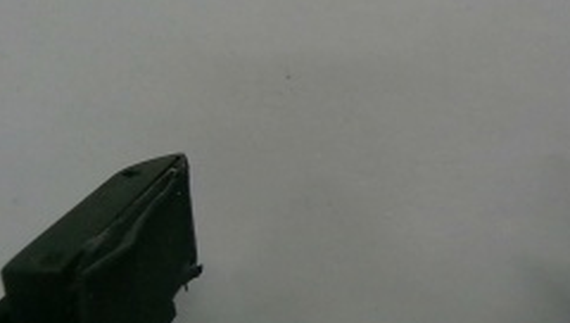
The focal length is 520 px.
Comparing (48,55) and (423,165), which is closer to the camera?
(423,165)

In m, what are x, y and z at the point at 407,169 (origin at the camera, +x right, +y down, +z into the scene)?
(0.032, 0.002, 0.130)

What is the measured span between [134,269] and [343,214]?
61mm

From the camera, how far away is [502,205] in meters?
0.122

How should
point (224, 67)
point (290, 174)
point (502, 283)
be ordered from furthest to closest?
point (224, 67) → point (290, 174) → point (502, 283)

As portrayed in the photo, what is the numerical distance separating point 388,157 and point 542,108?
1.85 inches

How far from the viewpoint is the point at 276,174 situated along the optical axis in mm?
133

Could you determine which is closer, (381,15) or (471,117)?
(471,117)

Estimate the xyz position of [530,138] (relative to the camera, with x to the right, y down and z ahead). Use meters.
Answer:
(0.066, -0.006, 0.130)

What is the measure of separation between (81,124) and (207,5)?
2.09 inches

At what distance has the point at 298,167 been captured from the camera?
5.23 inches

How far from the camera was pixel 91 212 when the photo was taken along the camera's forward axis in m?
0.076

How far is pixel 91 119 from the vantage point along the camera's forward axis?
147 millimetres

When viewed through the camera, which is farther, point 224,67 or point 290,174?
point 224,67

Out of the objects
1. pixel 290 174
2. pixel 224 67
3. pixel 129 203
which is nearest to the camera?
pixel 129 203

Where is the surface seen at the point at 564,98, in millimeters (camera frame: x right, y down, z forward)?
(79, -18, 136)

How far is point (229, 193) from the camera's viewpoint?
13.1 centimetres

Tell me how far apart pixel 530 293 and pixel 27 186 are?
12.3 cm

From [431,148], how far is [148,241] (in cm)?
8.0

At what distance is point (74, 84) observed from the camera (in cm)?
15.4

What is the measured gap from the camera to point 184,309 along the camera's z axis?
117mm

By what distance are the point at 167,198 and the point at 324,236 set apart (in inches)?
1.90

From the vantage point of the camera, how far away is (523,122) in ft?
0.437
